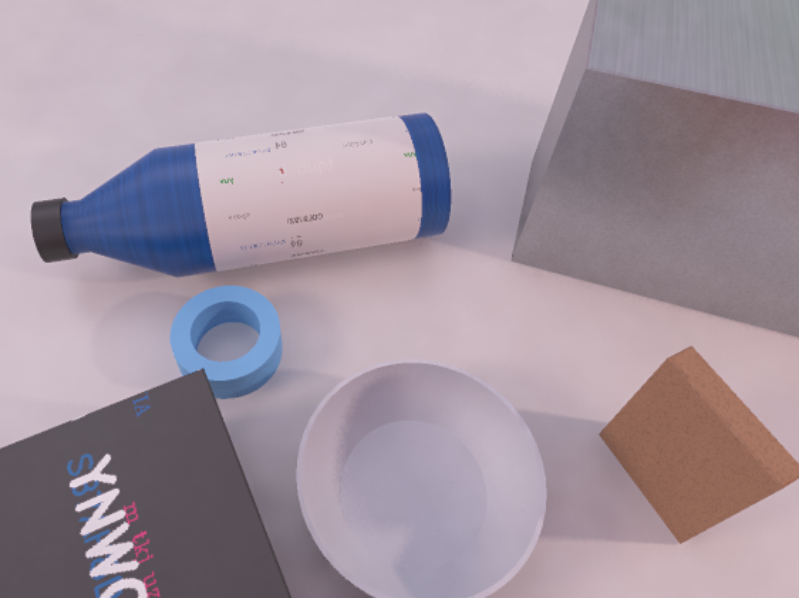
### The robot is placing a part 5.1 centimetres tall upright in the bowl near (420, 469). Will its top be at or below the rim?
no

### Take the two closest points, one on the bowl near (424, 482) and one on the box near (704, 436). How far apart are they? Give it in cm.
approximately 4.1 centimetres

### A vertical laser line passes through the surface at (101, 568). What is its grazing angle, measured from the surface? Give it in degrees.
approximately 90 degrees

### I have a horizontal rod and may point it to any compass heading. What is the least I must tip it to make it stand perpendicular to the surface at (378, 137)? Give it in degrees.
approximately 90 degrees

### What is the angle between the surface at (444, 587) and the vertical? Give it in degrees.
approximately 40 degrees

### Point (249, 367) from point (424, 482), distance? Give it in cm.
approximately 9.0 centimetres

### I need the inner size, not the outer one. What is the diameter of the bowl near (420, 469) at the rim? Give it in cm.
approximately 9.2 centimetres

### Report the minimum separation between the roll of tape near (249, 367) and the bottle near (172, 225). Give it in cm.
approximately 0.9 centimetres

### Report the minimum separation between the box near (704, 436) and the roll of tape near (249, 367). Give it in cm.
approximately 14.9 centimetres

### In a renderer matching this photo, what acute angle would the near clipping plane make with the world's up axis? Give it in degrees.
approximately 56 degrees

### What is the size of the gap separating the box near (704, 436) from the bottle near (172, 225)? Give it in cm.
approximately 11.6 centimetres

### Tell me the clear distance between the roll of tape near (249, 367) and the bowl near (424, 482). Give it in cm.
approximately 3.5 centimetres

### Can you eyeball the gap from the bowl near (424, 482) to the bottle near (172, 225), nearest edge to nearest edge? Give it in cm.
approximately 6.7 centimetres

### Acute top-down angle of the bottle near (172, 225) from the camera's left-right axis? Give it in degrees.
approximately 15 degrees

